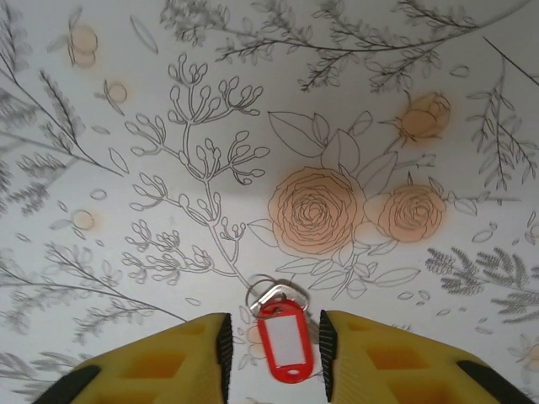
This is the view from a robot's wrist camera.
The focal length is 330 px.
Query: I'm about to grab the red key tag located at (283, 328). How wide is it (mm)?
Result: 22 millimeters
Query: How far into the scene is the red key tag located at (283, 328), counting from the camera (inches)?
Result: 5.9 inches
